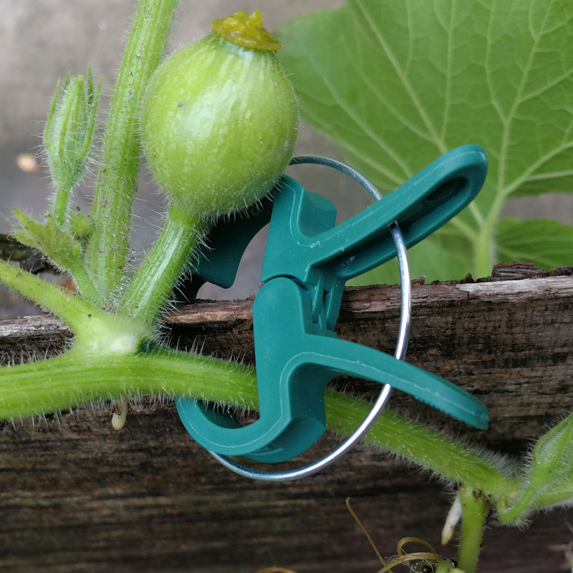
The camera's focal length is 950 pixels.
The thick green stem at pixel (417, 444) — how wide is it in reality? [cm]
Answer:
0.6 centimeters
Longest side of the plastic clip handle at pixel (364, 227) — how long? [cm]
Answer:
3.4 centimeters
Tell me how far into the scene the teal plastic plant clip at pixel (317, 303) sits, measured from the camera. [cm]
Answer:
13.3 centimeters
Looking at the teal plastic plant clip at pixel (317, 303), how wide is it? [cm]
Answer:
4.5 centimeters
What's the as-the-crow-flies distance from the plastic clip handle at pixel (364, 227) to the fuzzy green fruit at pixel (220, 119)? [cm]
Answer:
2.4 centimeters
